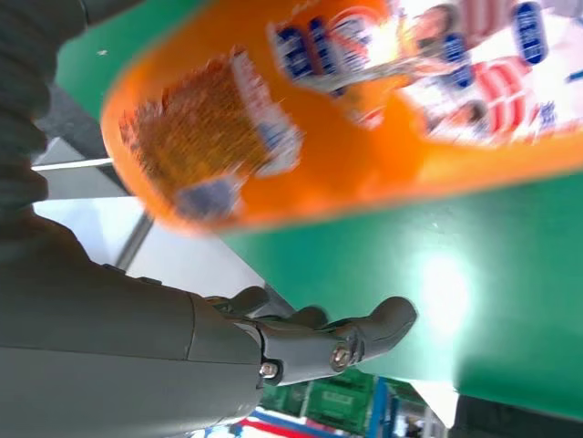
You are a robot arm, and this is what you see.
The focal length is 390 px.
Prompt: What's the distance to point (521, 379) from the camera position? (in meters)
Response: 0.445 meters

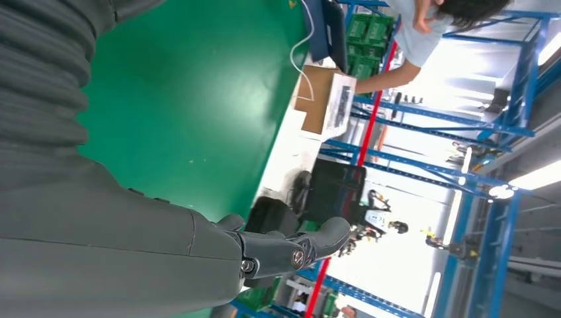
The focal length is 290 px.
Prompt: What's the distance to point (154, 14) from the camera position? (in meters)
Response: 0.388 meters

